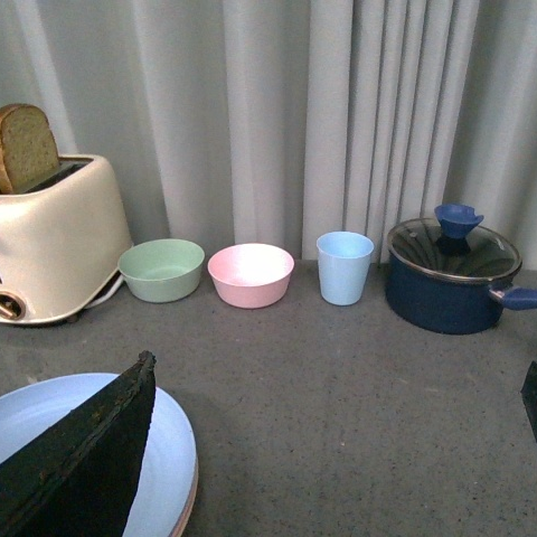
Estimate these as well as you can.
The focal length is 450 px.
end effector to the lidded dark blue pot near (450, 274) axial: 36.6 cm
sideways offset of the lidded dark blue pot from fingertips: 16.4 cm to the right
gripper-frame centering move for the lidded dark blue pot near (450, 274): 16.4 cm to the right, 18.6 cm down
